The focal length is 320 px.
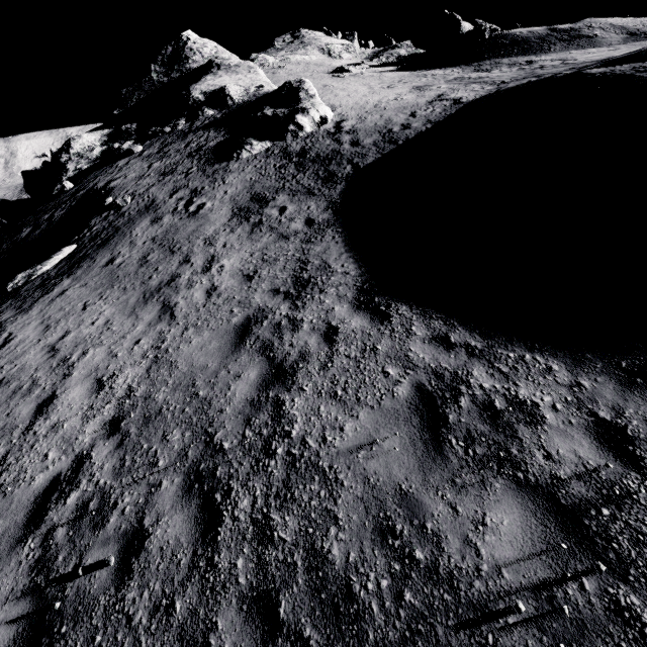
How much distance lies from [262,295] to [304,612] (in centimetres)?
590

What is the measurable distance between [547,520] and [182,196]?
56.8 ft

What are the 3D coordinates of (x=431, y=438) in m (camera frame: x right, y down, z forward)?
(1.36, 1.45, 4.07)

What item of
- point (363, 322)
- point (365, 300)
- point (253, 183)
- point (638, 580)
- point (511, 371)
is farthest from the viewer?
point (253, 183)

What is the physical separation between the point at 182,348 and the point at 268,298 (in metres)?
2.15

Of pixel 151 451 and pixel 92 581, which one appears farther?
pixel 151 451

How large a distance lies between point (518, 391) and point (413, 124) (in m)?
15.7

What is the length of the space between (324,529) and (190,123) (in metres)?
32.0

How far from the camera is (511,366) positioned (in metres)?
4.62

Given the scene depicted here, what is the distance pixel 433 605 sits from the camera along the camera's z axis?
295cm

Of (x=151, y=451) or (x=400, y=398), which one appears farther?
(x=151, y=451)

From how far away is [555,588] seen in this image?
280 cm

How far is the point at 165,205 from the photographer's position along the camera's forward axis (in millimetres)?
15117

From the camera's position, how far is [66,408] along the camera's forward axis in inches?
244

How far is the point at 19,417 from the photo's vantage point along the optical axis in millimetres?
6285

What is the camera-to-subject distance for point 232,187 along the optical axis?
15.1 m

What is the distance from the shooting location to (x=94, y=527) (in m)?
4.40

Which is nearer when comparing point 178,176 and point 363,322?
point 363,322

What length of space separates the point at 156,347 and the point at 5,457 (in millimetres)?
2956

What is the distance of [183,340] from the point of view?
7074mm

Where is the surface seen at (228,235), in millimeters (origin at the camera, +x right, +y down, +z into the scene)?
(-3260, -3051, 11156)

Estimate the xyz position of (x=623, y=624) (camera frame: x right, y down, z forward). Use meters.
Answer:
(2.37, 2.38, 2.56)

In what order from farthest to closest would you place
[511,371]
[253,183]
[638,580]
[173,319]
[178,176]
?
[178,176] → [253,183] → [173,319] → [511,371] → [638,580]
